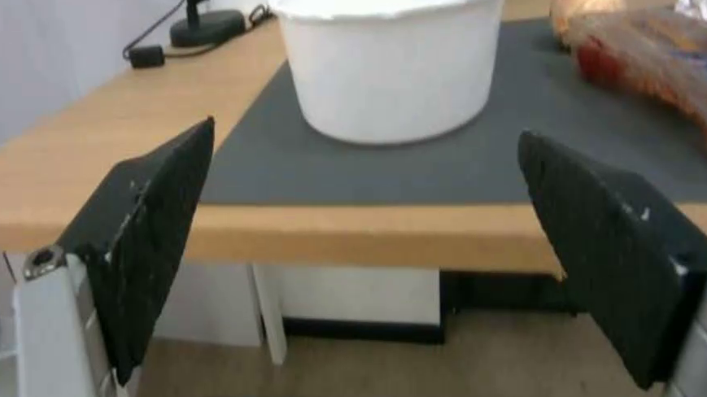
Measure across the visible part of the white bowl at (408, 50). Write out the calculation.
True span ≈ 17.7 cm
Edge pixels: (289, 63), (496, 41)
Span in the image = √((496 − 289)² + (63 − 41)²) = 208 px
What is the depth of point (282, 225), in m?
0.286
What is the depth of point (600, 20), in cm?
40.7
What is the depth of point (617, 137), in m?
0.302
